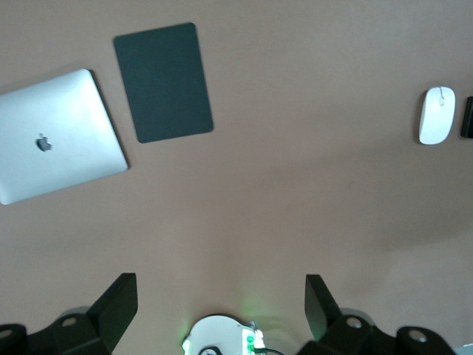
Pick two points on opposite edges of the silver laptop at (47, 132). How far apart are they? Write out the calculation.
Physical size ≈ 21.3 cm
Edge pixels: (33, 85), (64, 187)
Size in the image = √((64 − 33)² + (187 − 85)²) = 107 px
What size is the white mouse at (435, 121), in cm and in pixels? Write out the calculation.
Physical size ≈ 11.1 cm
Edge pixels: (432, 143), (442, 86)
Size in the image = √((442 − 432)² + (143 − 86)²) = 58 px
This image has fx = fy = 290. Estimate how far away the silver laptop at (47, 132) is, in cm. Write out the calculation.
Depth = focal length × physical size / size in the image = 290 × 21.3 / 107 = 57.7 cm
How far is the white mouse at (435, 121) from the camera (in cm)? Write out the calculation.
Depth = focal length × physical size / size in the image = 290 × 11.1 / 58 = 55.5 cm
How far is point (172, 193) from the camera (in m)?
0.630
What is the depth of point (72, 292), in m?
0.702
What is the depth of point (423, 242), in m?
0.666
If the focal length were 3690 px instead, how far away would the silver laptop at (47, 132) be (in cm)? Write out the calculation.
Depth = focal length × physical size / size in the image = 3690 × 21.3 / 107 = 734.6 cm
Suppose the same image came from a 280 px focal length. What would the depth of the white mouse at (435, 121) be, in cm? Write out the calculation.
Depth = focal length × physical size / size in the image = 280 × 11.1 / 58 = 53.6 cm
